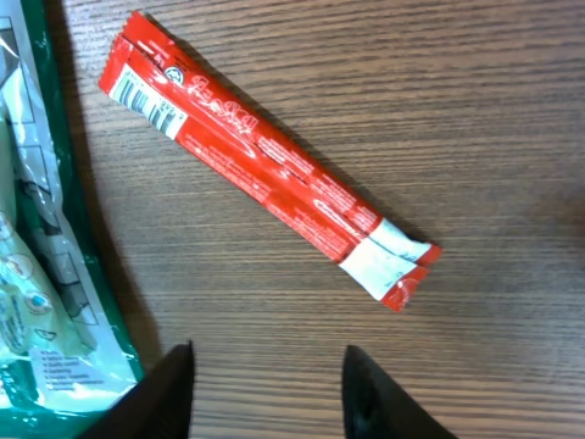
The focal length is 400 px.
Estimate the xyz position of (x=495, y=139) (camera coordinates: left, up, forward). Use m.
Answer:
(-0.075, 0.029, 0.150)

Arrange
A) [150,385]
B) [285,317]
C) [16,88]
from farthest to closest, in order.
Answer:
[285,317]
[16,88]
[150,385]

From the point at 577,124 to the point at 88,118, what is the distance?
19.0cm

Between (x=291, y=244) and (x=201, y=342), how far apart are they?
0.07 m

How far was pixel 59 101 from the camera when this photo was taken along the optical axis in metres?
0.15

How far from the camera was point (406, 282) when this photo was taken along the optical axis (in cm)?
16.4

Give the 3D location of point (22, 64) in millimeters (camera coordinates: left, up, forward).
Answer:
(104, 60, 144)

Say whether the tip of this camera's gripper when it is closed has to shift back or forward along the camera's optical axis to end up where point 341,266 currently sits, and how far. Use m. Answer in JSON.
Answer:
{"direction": "forward", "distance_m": 0.069}

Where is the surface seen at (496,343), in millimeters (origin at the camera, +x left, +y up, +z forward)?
(-90, -55, 179)

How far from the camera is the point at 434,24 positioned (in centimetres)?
13.9

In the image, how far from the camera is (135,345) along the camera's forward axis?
20.4 cm

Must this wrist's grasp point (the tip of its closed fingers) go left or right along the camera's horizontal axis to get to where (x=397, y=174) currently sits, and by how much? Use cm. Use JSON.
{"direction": "right", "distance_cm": 4.7}

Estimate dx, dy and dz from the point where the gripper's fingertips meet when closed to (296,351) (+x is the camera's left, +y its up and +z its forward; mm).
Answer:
(-8, -30, 99)

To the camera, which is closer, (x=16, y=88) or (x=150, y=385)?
(x=150, y=385)

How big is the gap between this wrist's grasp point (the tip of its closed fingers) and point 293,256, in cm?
8.3

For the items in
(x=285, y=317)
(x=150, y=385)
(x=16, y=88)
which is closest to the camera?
(x=150, y=385)

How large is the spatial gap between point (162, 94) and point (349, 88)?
0.07 meters

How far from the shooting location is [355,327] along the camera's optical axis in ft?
0.60

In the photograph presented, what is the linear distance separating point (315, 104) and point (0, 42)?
0.401ft

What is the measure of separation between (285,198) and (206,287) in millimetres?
64

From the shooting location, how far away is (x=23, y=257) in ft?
0.51

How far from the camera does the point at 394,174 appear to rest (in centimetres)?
15.8

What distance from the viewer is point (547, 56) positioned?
139 mm

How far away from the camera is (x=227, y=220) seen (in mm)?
173

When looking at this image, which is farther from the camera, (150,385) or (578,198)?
(578,198)

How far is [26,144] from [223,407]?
0.16 m
